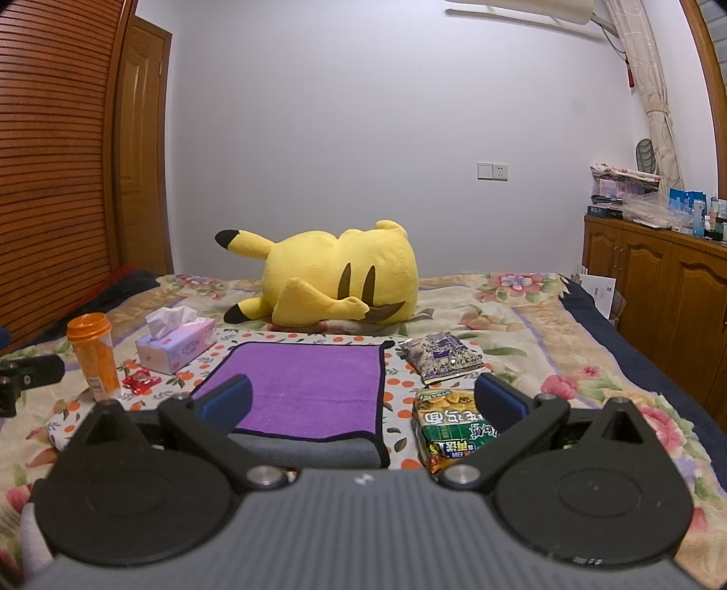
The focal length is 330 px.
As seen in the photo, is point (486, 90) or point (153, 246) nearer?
point (486, 90)

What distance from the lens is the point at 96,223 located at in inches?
32.34

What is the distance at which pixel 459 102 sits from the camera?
1.554 metres

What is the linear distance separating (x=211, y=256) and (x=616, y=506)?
2.192 meters

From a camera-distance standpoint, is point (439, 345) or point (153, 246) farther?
point (153, 246)

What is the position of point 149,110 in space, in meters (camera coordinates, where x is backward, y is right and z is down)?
(-1.521, -1.333, -1.157)

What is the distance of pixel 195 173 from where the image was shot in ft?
5.941

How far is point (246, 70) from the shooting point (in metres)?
1.591

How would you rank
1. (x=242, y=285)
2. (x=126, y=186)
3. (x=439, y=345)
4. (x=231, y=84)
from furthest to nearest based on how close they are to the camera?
(x=231, y=84) > (x=126, y=186) > (x=242, y=285) > (x=439, y=345)

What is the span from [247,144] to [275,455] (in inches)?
72.83

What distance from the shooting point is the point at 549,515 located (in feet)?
0.131

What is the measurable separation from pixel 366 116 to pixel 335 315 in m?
1.361

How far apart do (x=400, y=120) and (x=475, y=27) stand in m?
0.786

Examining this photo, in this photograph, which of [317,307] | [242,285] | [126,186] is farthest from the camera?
[126,186]

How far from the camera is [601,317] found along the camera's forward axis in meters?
0.780

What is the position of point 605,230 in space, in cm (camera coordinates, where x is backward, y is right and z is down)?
(-141.1, 125.8, -34.8)

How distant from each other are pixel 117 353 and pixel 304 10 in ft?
6.709

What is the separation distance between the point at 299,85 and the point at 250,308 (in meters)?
1.446

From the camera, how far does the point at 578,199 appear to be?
1599mm

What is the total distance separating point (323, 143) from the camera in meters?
1.699

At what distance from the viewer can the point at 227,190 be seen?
1.827m

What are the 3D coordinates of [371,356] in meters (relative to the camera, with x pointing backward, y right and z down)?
(-0.599, 0.011, 0.107)

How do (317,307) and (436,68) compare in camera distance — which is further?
(436,68)
